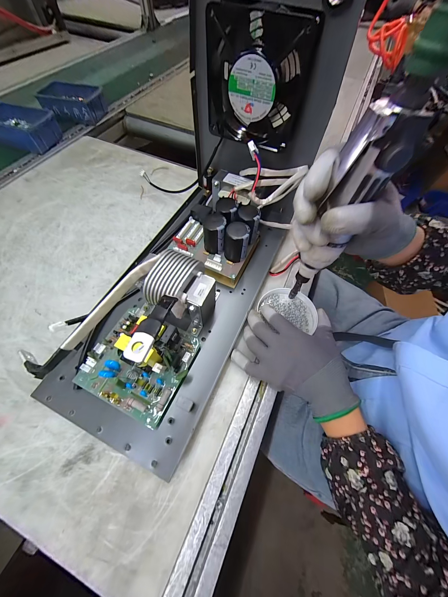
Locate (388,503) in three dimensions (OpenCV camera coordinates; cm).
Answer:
(16.4, 20.6, 21.8)

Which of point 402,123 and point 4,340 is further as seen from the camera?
point 4,340

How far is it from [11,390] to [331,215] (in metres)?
0.410

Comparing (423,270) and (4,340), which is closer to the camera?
(423,270)

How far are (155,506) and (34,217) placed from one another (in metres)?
0.505

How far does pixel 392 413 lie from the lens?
27.5cm

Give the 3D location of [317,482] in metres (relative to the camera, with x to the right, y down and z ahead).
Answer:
(0.148, 0.292, 0.344)

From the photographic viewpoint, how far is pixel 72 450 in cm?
24.6

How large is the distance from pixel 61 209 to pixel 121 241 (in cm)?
15.7

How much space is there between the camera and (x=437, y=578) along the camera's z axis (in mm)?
189

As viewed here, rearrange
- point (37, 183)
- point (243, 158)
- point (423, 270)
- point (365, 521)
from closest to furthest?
point (365, 521)
point (423, 270)
point (243, 158)
point (37, 183)

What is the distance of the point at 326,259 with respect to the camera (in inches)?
9.00

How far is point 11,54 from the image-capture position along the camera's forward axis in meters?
0.770

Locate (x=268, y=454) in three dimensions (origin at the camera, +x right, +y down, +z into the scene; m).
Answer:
(0.083, 0.288, 0.402)

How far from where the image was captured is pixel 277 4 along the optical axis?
0.739 ft

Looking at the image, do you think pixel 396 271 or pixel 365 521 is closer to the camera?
pixel 365 521

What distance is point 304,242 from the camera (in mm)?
215

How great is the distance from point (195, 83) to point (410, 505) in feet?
1.873

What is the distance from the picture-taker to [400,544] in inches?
8.11

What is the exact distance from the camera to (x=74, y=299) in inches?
13.22

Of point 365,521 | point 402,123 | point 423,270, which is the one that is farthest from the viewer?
point 423,270

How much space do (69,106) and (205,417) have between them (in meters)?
0.774

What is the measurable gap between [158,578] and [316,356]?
10.38 inches
